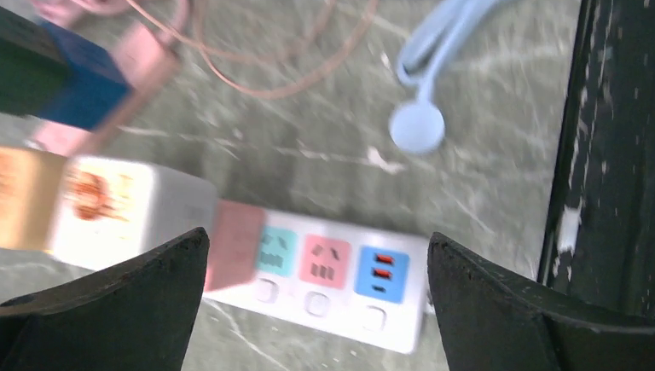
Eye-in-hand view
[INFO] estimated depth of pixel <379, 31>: 304 mm
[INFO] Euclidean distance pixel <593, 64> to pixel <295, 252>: 250 mm
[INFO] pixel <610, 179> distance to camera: 243 mm
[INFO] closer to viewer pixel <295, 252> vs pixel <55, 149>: Pixel <295, 252>
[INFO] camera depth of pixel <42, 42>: 273 mm
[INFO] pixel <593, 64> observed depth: 254 mm
